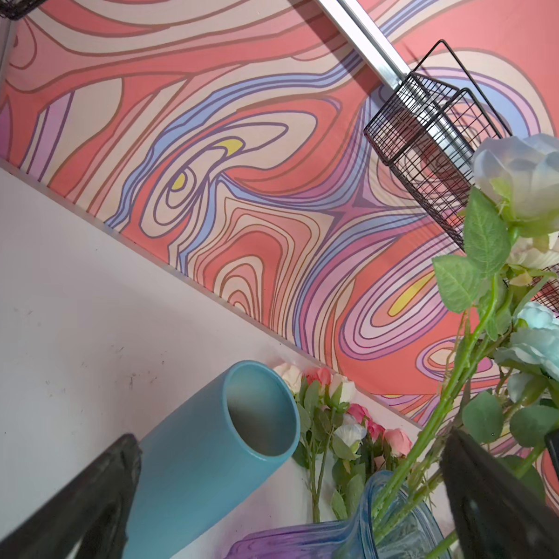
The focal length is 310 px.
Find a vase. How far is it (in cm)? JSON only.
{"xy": [340, 540], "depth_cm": 25.0}
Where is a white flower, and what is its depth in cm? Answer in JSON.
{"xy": [551, 183], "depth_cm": 19.5}
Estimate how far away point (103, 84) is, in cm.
44.5
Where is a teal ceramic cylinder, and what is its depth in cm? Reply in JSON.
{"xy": [228, 437], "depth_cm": 19.7}
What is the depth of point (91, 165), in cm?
50.5
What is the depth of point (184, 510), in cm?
22.4
